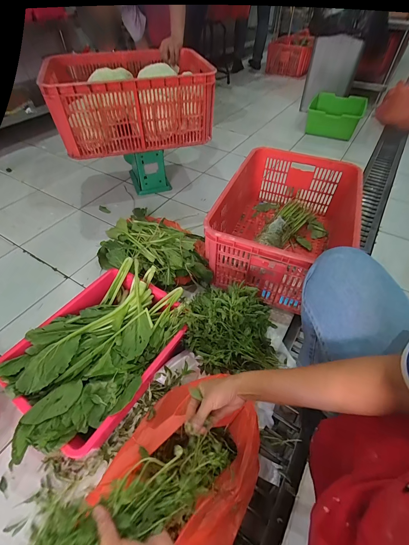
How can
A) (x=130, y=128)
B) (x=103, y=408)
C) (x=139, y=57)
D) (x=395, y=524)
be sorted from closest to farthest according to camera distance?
(x=395, y=524) → (x=103, y=408) → (x=130, y=128) → (x=139, y=57)

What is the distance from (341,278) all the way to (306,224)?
72.2cm

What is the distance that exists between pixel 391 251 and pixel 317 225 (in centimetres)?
35.3

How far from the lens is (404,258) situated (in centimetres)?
115.6

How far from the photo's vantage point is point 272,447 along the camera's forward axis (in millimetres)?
624

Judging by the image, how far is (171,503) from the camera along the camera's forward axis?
0.363 m

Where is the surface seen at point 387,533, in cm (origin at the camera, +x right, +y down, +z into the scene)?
(20.2, 28.7, 29.0)

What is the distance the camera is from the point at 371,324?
40.7cm

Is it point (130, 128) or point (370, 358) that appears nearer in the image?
point (370, 358)

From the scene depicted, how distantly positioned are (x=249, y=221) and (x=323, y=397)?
0.893 meters

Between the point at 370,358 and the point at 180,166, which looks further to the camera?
the point at 180,166

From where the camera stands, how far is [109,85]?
34.56 inches

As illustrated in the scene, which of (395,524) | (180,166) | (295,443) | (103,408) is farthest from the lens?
(180,166)

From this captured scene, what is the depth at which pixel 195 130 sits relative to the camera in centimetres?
109.3

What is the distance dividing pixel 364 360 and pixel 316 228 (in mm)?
857

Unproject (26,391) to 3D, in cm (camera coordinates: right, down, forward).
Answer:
(-38.3, 25.6, 56.9)

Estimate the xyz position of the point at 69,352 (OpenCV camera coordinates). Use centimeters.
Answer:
(-33.4, 19.9, 65.2)

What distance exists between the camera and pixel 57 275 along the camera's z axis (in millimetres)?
974

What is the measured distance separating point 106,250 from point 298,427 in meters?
0.832

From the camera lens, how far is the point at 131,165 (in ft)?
4.789

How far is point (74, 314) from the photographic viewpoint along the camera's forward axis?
2.365ft

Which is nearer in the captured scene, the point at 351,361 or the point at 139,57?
the point at 351,361

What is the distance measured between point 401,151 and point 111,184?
6.604ft
